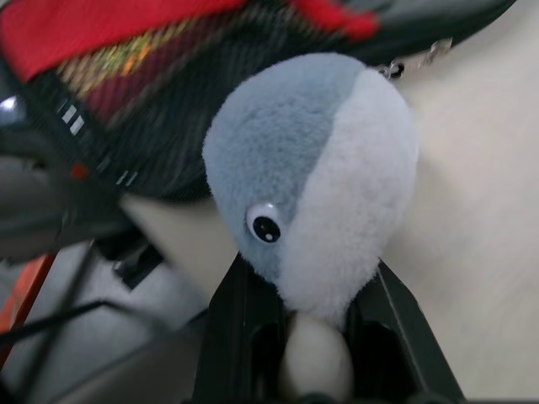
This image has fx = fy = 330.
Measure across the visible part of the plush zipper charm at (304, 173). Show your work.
True size ~ 4.9 cm
Opposite edges: (256, 272), (360, 62)
Size in pixels = sqrt((360 - 256)**2 + (272 - 62)**2) = 234 px
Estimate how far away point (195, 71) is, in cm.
14.2
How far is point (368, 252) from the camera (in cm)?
6.2
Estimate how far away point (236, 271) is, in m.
0.072
